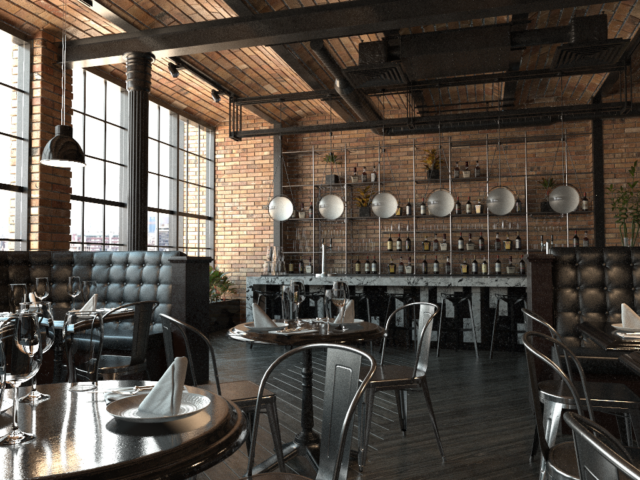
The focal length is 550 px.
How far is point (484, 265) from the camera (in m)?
8.645
